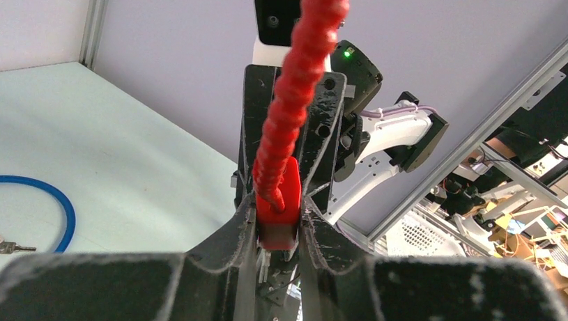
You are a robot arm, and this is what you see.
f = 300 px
the point at (x=17, y=308) z-depth: 32 millimetres
depth of the point at (x=342, y=253): 76 millimetres
farther from viewpoint the point at (x=238, y=62) vs the point at (x=367, y=295): the point at (x=238, y=62)
